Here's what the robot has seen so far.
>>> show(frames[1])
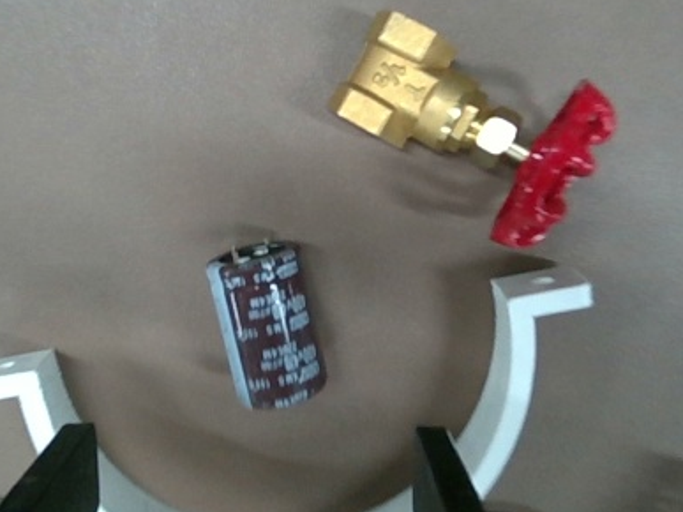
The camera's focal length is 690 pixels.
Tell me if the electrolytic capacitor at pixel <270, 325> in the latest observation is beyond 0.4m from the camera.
No.
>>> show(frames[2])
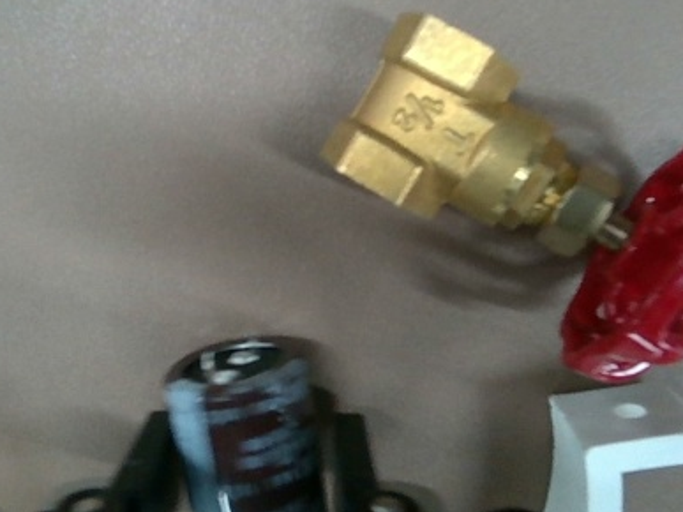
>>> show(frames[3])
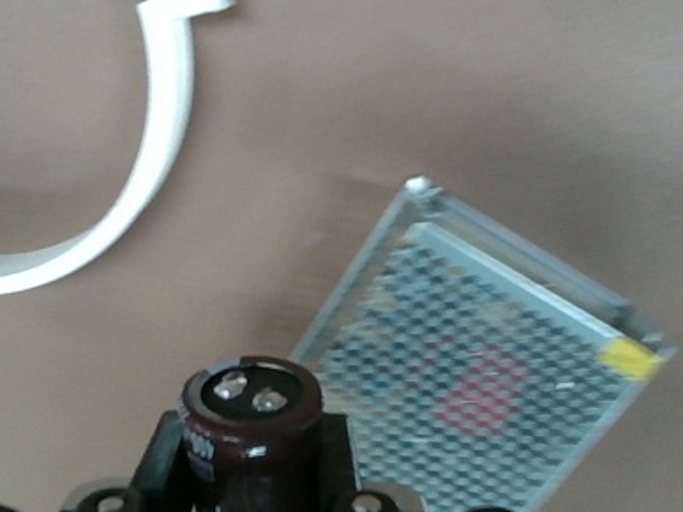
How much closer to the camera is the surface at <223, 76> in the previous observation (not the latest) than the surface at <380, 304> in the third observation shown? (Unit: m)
0.098
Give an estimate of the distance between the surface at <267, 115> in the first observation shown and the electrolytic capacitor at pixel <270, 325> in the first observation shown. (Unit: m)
0.067
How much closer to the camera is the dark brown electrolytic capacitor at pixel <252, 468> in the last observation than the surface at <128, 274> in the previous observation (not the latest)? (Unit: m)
0.023
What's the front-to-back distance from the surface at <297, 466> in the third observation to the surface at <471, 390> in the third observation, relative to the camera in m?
0.118
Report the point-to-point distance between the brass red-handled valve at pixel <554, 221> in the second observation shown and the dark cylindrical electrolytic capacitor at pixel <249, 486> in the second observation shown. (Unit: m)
0.078
